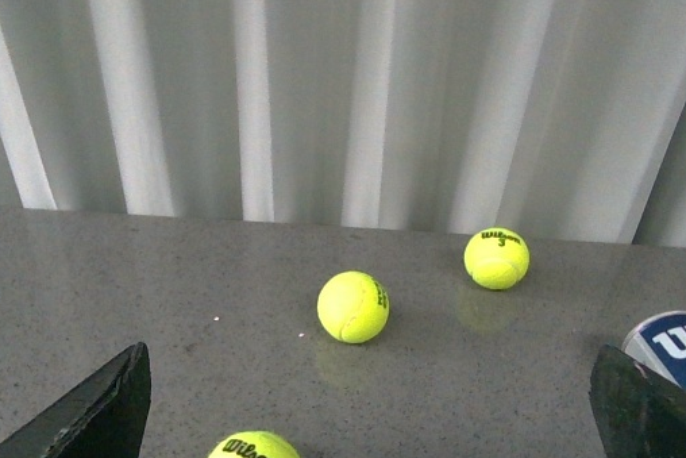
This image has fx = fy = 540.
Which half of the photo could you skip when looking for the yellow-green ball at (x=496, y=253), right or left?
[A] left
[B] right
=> [A]
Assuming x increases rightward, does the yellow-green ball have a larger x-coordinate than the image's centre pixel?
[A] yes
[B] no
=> [A]
